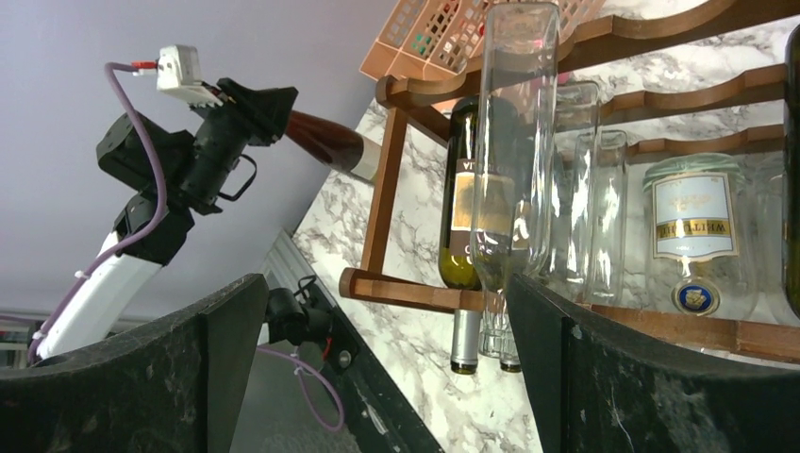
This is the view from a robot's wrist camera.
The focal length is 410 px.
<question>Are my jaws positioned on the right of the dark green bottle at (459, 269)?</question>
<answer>No.</answer>
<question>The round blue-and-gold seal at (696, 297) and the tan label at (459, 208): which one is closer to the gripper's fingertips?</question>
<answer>The tan label.</answer>
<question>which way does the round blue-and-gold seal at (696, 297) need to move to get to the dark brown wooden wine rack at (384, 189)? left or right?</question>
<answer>Left.</answer>
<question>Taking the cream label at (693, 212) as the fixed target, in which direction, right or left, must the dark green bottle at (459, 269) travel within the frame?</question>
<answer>Right.</answer>
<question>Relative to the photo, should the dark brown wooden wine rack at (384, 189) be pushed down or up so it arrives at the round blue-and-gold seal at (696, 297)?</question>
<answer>Down.</answer>
